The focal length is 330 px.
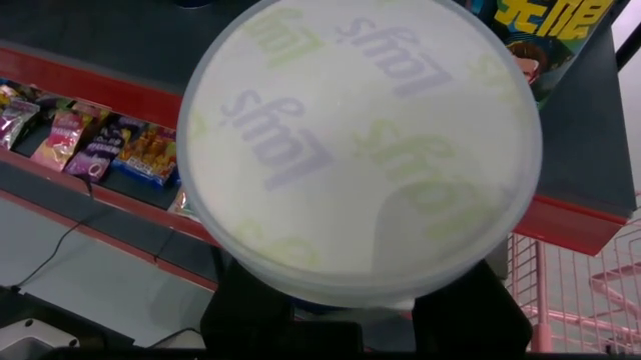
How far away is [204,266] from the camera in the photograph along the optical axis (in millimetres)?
1091

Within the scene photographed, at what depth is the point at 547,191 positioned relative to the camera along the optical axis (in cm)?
24.6

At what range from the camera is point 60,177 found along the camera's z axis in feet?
2.671

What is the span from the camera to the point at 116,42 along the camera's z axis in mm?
385

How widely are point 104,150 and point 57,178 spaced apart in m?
0.139

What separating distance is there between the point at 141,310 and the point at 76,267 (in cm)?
32.1

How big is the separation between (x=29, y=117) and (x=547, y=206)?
1.145 m

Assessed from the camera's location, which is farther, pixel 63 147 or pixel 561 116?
pixel 63 147

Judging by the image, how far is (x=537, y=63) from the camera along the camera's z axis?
0.186 m

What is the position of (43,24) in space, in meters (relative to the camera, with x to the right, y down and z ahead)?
(-0.349, -0.201, 0.420)

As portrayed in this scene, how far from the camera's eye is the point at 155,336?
3.485 feet

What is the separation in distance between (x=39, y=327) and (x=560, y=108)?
556 millimetres

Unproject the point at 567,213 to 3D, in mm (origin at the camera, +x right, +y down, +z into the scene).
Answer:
(189, 24, 248)

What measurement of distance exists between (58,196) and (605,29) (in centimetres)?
158.7

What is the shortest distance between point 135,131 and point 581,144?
904 mm

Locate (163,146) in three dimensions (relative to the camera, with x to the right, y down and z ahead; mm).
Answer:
(-370, -84, 791)

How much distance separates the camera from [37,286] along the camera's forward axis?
117.3 cm

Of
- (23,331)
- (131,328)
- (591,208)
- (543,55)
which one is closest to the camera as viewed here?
(543,55)

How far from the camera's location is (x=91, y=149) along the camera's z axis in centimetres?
82.3

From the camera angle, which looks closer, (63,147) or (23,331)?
(23,331)

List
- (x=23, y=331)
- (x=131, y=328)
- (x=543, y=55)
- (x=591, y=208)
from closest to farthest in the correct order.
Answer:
(x=543, y=55)
(x=591, y=208)
(x=23, y=331)
(x=131, y=328)

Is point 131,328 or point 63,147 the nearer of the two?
point 63,147

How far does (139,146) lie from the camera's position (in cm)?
79.4
